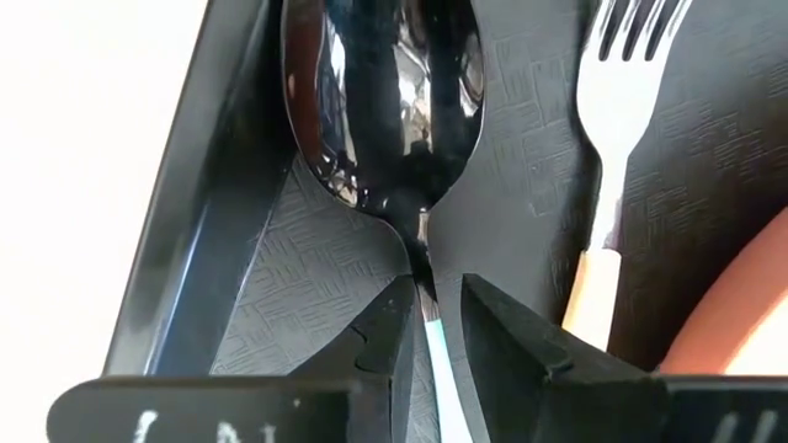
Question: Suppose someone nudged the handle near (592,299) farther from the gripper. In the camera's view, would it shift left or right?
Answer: right

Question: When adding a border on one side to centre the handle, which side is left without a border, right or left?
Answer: left

